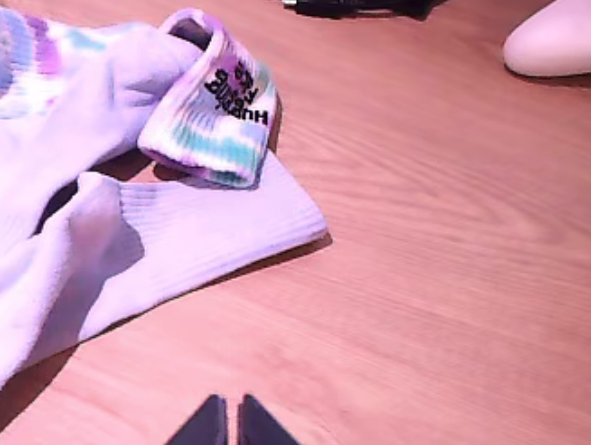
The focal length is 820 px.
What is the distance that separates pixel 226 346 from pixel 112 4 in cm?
26.7

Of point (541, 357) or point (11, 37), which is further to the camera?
point (11, 37)

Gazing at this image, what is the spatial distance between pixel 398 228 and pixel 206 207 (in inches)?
3.90

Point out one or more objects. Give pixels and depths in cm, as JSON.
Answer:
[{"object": "plain socks", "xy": [8, 263], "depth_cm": 35.7}]

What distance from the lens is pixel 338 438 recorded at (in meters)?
0.34

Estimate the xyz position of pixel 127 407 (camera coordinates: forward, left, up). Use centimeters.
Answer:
(33.8, 7.1, -7.8)

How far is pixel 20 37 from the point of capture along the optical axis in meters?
0.45

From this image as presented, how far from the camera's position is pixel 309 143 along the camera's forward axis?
0.46 metres

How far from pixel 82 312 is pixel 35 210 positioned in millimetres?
61

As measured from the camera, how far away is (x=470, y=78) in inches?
20.36

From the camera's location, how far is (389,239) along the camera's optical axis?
1.382ft

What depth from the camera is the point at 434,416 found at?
357 millimetres

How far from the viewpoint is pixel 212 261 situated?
392mm

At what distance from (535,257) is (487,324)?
54mm

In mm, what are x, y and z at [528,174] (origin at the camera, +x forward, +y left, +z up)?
(467, -127, 26)

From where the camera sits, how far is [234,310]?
37.9cm

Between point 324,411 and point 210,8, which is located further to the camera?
point 210,8

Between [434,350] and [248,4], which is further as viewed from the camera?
[248,4]
